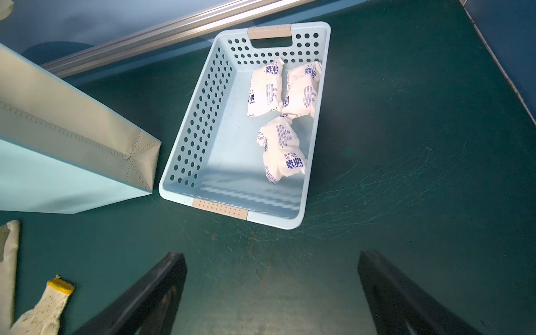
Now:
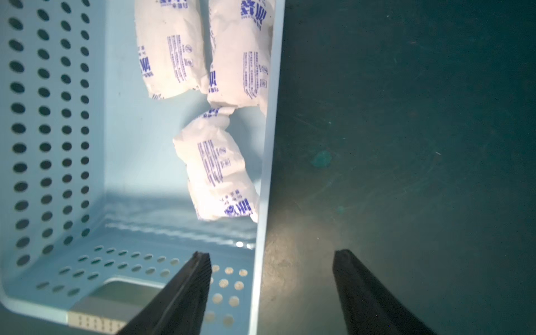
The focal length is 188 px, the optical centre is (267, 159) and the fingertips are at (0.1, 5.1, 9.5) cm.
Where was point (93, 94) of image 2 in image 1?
[219, 113]
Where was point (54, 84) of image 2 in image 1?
[209, 102]
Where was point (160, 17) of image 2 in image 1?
[264, 77]
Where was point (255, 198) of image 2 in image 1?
[304, 159]
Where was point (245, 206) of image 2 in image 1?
[298, 161]
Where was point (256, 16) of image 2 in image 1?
[312, 73]
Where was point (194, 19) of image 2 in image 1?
[279, 79]
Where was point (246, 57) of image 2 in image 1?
[306, 89]
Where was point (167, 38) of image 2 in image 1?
[266, 85]
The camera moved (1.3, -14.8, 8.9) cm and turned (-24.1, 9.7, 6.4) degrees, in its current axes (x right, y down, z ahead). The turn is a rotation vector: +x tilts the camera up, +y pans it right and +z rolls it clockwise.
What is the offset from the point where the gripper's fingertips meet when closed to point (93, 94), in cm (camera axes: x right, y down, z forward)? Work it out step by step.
Same point in image 1: (219, 113)
Lens distortion: small
Without the rotation = (219, 113) rotated by (24.1, -9.7, -6.4) degrees = (155, 15)
Shift in y = 15 − 94 = -79 px
Pixels from centre = 15 − 159 = -144 px
Depth = (focal length × move down − pixels from centre × move ahead) / shift = (188 × (-14.8) − (-144) × 8.9) / (-79) = (-2782.4 − (-1281.6)) / (-79) = -1500.8 / (-79) = 19.0 cm
Right of the camera ≈ -17.7 cm
Down from the camera ≈ -6.1 cm
Offset = (right, down, depth) − fingertips = (-17.7, -6.1, 19.0) − (0.1, 5.1, 9.5) = (-17.8, -11.2, 9.5) cm
Would the fingertips close on that exact spot? no
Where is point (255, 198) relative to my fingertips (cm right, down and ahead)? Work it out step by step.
Same point in image 1: (304, 159)
Lens distortion: small
Without the rotation = (304, 159) rotated by (24.1, -9.7, -6.4) degrees = (268, 73)
Shift in y = 73 − 198 = -125 px
Pixels from centre = 73 − 159 = -86 px
Depth = (focal length × move down − pixels from centre × move ahead) / shift = (188 × (-14.8) − (-86) × 8.9) / (-125) = (-2782.4 − (-765.4)) / (-125) = -2017 / (-125) = 16.1 cm
Right of the camera ≈ -1.0 cm
Down from the camera ≈ 3.1 cm
Offset = (right, down, depth) − fingertips = (-1.0, 3.1, 16.1) − (0.1, 5.1, 9.5) = (-1.1, -2.0, 6.6) cm
Would the fingertips close on that exact spot? no
